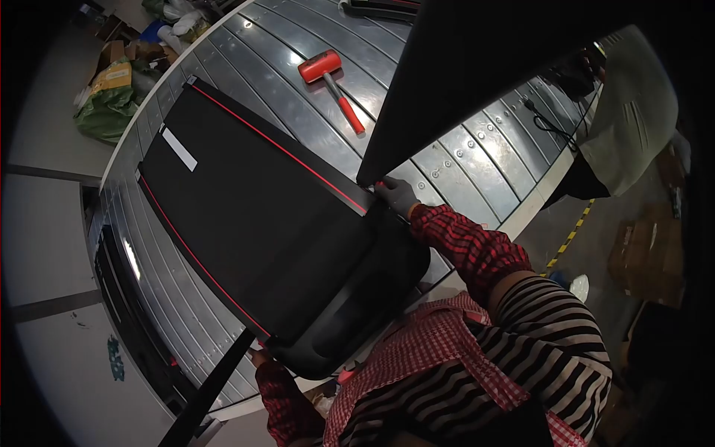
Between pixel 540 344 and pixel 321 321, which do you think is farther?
pixel 321 321

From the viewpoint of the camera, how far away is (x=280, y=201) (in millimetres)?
537

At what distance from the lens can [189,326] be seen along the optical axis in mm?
664

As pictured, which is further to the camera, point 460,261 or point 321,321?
point 321,321

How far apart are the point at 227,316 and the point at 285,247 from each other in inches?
14.86

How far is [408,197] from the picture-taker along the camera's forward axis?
48.7cm

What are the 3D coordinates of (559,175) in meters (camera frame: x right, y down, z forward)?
(0.686, -0.174, 0.507)

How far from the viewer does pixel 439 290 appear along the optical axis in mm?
567

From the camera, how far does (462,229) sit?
0.38m

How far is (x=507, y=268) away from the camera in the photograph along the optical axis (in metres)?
0.27

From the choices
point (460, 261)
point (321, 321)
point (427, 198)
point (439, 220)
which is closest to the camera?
point (460, 261)

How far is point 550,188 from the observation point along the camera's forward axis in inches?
20.29

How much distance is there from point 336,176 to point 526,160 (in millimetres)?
578

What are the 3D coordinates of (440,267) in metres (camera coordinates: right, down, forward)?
(0.238, 0.108, 0.580)

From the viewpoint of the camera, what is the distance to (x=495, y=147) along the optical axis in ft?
1.76

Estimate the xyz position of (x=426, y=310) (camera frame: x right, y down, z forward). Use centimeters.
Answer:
(16.4, 18.2, 46.3)

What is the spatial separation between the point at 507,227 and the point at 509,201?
0.08m

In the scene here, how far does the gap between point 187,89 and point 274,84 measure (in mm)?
374

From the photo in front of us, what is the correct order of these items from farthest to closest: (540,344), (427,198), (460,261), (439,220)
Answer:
1. (427,198)
2. (439,220)
3. (460,261)
4. (540,344)

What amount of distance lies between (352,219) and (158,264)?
32.83 inches

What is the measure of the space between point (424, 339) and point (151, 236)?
1.01 meters

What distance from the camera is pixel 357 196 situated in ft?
1.68

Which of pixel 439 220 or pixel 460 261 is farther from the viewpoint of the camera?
pixel 439 220
